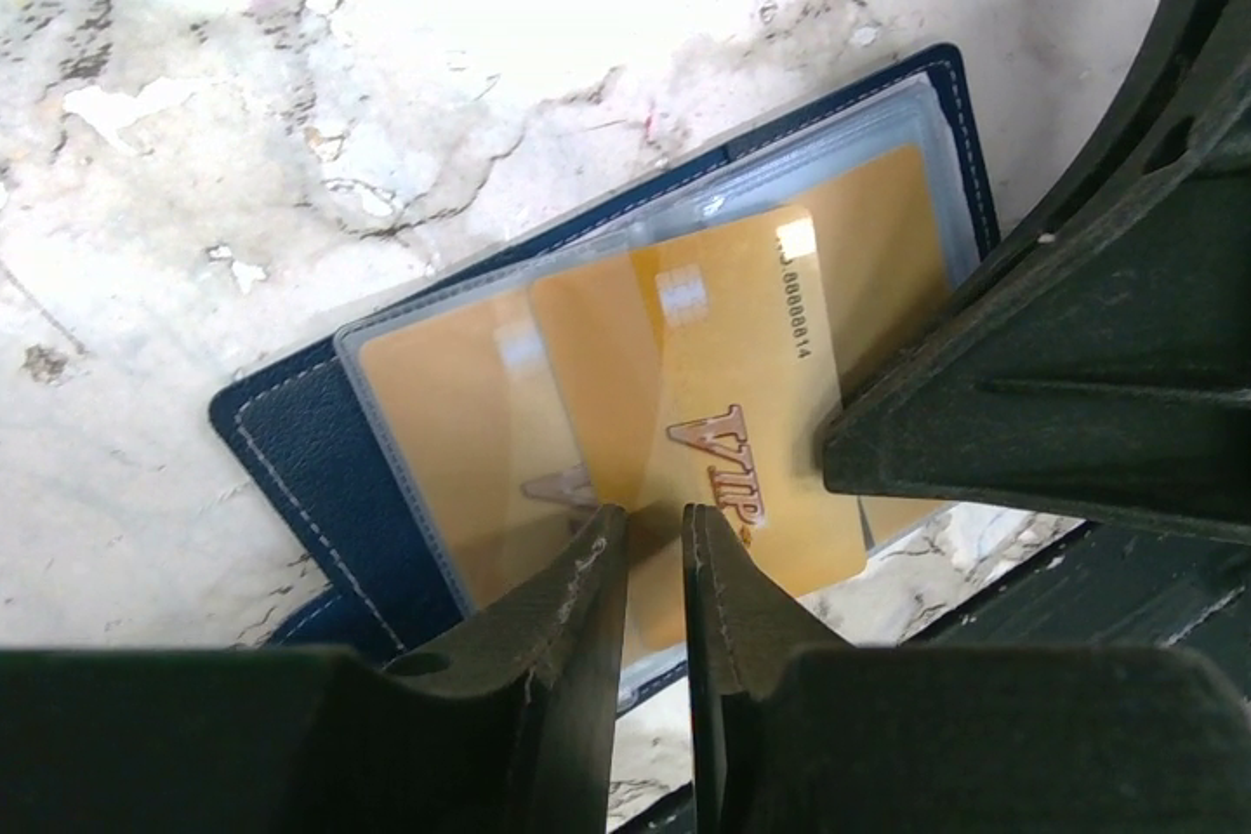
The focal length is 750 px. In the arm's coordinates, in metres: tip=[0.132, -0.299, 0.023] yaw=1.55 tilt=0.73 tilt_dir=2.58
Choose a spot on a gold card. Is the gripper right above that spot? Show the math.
Gold card: pixel (685, 325)
Going straight down, the gripper lands at: (651, 515)
Gap right in the picture ≈ 0.006 m
Gap up in the picture ≈ 0.038 m
Picture right, in the arm's axes = (cos(yaw), sin(yaw)) = (cos(1.55), sin(1.55)) = (0.021, 1.000)
Picture up, in the arm's axes = (-sin(yaw), cos(yaw)) = (-1.000, 0.021)
Move = gap right * picture right + gap up * picture up = 0.006 * (0.021, 1.000) + 0.038 * (-1.000, 0.021) = (-0.038, 0.007) m
Goal = tip + move = (0.132, -0.299) + (-0.038, 0.007) = (0.094, -0.292) m
Length of the move = sqrt((-0.038)^2 + 0.007^2) = 0.039 m
Lined up (within 0.02 m)? 0.039 >= 0.02, so no
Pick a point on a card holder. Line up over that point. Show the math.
Card holder: pixel (291, 424)
Going straight down, the gripper lands at: (651, 515)
Gap right in the picture ≈ -0.063 m
Gap up in the picture ≈ 0.025 m
Picture right, in the arm's axes = (cos(yaw), sin(yaw)) = (cos(1.55), sin(1.55)) = (0.021, 1.000)
Picture up, in the arm's axes = (-sin(yaw), cos(yaw)) = (-1.000, 0.021)
Move = gap right * picture right + gap up * picture up = -0.063 * (0.021, 1.000) + 0.025 * (-1.000, 0.021) = (-0.026, -0.062) m
Goal = tip + move = (0.132, -0.299) + (-0.026, -0.062) = (0.106, -0.361) m
Length of the move = sqrt((-0.026)^2 + (-0.062)^2) = 0.067 m
Lined up before the move (within 0.02 m)? 0.067 >= 0.02, so no
